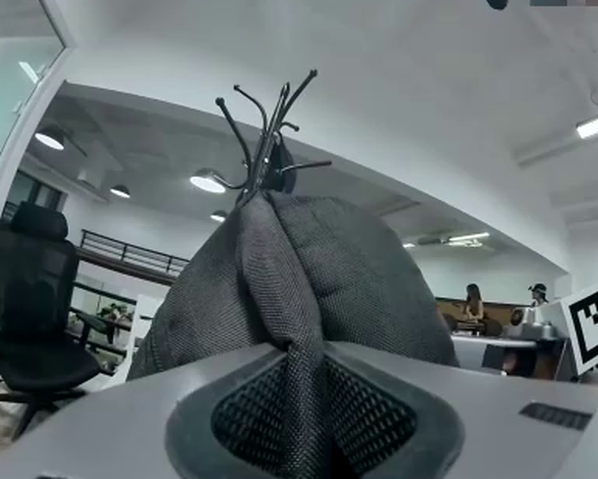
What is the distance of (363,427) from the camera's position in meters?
0.078

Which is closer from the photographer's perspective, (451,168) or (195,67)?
(195,67)

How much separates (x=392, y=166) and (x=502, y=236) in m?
2.087

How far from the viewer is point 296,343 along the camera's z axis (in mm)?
102

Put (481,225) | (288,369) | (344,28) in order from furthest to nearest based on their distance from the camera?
(481,225)
(344,28)
(288,369)

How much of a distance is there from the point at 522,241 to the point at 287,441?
4151 mm

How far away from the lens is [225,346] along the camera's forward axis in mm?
111

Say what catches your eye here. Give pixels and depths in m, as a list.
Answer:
- strap (285, 326): 0.104 m

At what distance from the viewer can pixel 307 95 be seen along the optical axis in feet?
5.777

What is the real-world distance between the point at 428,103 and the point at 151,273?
306.7cm

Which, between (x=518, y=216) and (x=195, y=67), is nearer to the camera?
(x=195, y=67)

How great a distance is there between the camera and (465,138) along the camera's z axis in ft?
7.603

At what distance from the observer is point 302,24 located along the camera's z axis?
69.70 inches

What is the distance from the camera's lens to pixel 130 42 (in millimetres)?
1359

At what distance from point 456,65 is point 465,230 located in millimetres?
4156

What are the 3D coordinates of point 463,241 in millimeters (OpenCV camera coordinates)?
(4059, 78, 5039)

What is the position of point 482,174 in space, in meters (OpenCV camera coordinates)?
(2.278, -0.788, 2.379)

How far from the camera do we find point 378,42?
1953mm
